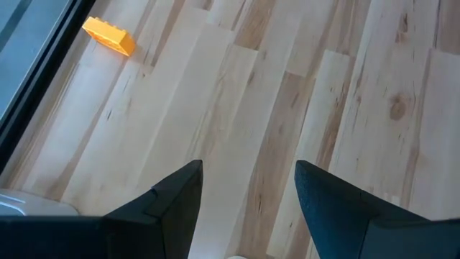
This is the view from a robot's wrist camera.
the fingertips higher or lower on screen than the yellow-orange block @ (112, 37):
Lower.
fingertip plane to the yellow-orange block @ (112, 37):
24 cm.
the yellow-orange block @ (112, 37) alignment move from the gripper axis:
Left: 17 cm, up: 7 cm.
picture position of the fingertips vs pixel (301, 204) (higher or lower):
Higher.
